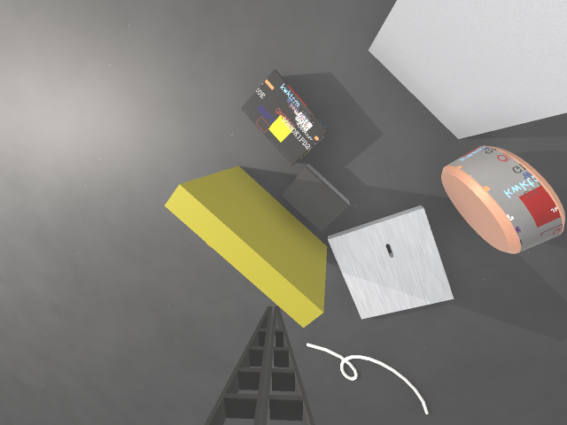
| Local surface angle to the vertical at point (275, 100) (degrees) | 90 |
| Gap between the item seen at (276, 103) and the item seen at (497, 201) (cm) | 10.3 |
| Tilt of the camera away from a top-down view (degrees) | 20 |
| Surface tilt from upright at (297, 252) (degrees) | 0 |
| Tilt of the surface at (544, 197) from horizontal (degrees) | 9 |
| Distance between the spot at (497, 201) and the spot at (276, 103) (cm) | 18.5 |
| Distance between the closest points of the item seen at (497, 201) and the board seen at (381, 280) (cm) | 2.5 |
